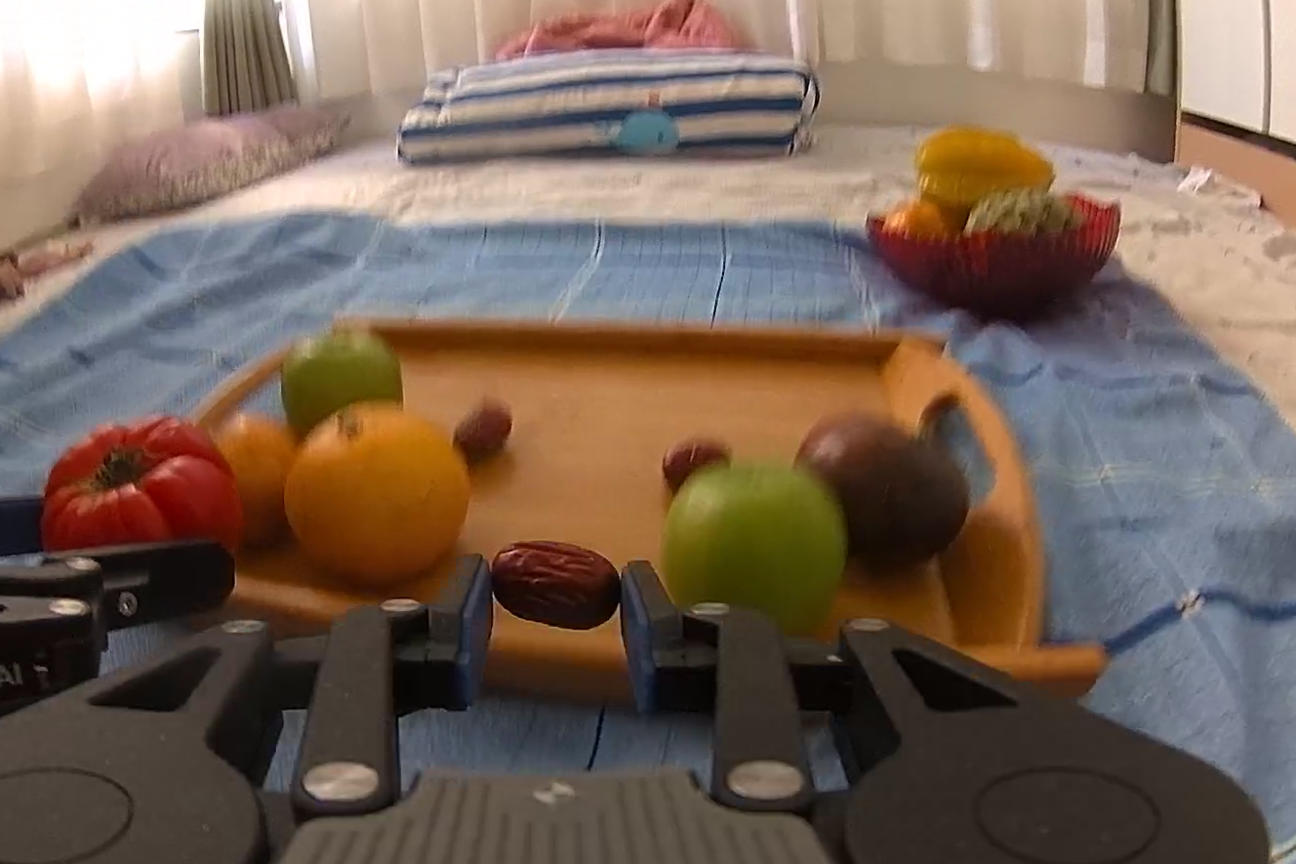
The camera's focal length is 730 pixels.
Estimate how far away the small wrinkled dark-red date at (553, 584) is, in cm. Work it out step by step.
Real size ≈ 1.7 cm
Edges: (546, 625), (562, 543)
Size in pixels = sqrt((562 - 546)^2 + (625 - 543)^2) = 84 px
Distance from the camera = focal length * real size / size in pixels = 730 * 1.7 / 84 = 14.8 cm
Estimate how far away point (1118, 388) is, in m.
0.332
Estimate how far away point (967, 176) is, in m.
0.484
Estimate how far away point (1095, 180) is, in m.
0.869
